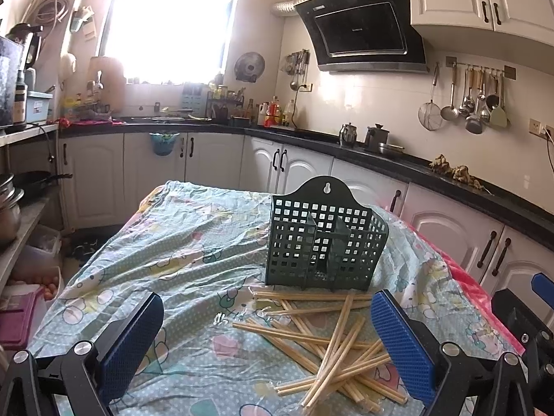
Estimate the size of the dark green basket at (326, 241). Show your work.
Actual size ≈ 17.6 cm
Edge pixels: (324, 287), (333, 177)
Size in the image = √((333 - 324)² + (287 - 177)²) = 110 px
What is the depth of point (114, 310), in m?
0.274
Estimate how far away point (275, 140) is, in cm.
143.6
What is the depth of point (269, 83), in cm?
214.4
